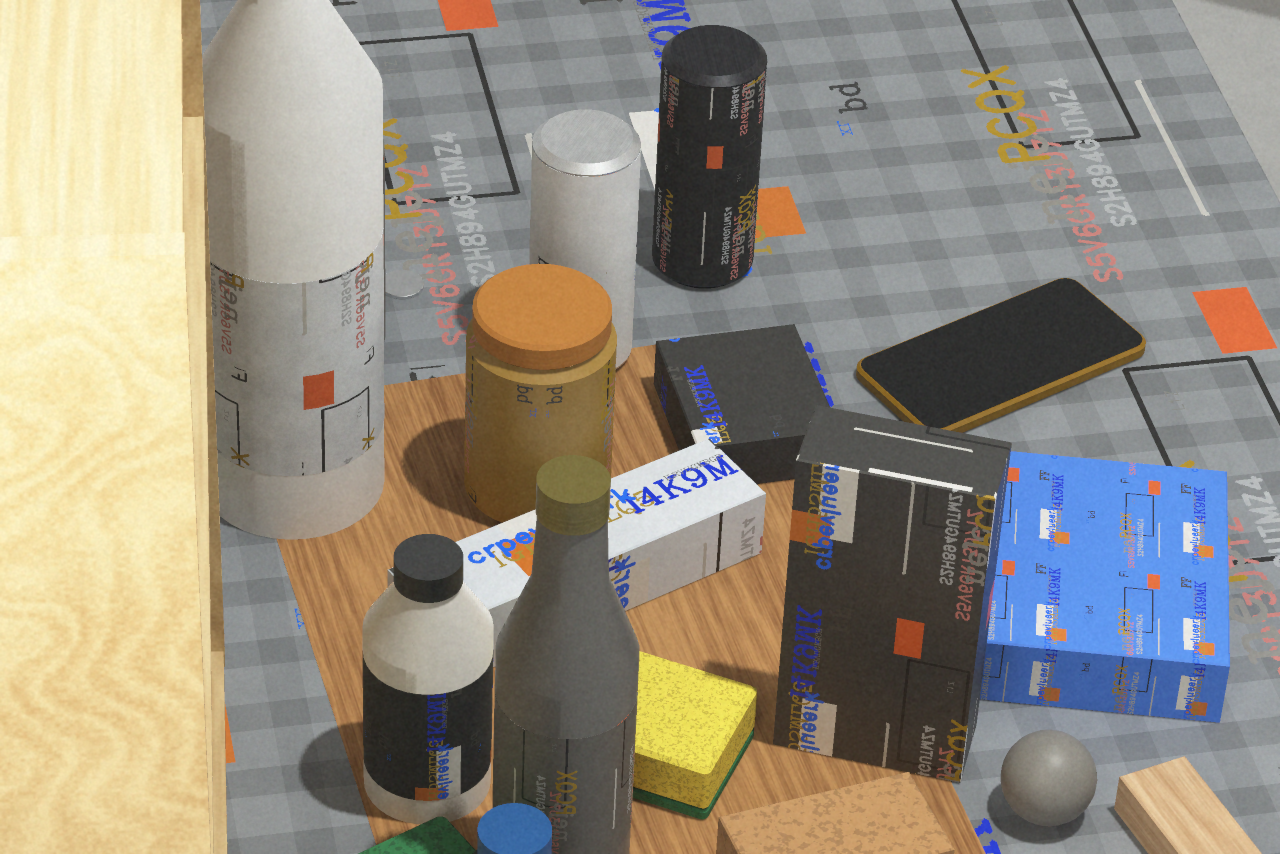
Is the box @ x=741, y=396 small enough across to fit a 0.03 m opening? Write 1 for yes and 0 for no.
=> 0
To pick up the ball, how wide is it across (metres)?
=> 0.04
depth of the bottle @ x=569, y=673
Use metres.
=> 1.66
